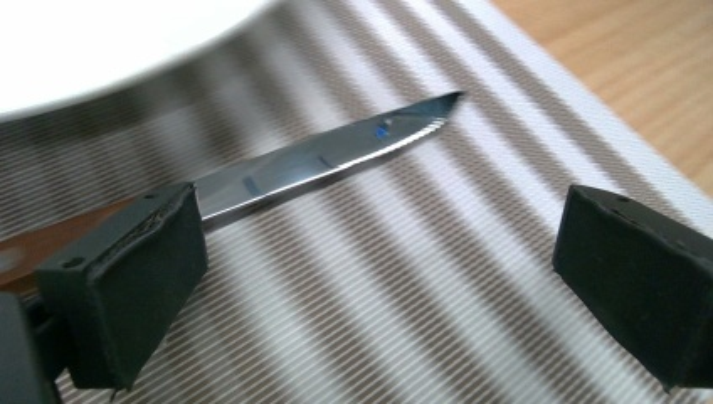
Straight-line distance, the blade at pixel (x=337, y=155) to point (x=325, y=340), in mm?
57
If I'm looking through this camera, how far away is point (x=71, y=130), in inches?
4.6
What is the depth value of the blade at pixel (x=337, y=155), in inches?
4.7
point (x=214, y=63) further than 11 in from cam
No.
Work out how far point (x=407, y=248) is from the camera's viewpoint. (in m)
0.109
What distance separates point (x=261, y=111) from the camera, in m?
0.126
